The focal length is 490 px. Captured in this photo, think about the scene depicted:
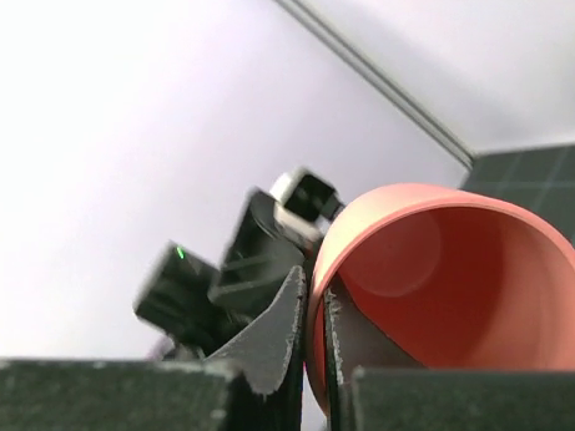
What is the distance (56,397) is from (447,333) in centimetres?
16.0

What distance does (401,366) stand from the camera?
8.1cm

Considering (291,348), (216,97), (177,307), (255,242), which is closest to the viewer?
(291,348)

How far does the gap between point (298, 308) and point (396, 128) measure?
93.1cm

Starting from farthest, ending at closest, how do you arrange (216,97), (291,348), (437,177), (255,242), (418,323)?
1. (437,177)
2. (216,97)
3. (255,242)
4. (418,323)
5. (291,348)

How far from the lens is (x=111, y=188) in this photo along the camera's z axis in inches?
32.63

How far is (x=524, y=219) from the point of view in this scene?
11.7 cm

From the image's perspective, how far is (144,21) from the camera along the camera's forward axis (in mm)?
834

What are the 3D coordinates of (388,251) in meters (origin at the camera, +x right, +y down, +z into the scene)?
(0.040, 0.014, 0.190)

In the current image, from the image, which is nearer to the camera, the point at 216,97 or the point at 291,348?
the point at 291,348

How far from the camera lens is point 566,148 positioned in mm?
787

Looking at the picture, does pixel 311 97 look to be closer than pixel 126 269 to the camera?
No

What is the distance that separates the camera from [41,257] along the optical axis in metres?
0.799

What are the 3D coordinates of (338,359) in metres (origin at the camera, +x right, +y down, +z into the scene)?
(0.009, 0.024, 0.082)

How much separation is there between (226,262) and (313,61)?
0.669m

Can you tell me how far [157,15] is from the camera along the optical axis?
0.840 metres

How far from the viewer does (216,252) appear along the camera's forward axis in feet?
2.907

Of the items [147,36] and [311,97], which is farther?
[311,97]

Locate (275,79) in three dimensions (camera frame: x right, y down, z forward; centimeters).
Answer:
(-2.2, -25.2, 91.0)

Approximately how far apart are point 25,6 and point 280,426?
0.890 meters

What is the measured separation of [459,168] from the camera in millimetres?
1046

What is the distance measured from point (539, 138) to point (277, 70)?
0.491m

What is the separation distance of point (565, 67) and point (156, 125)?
25.37 inches
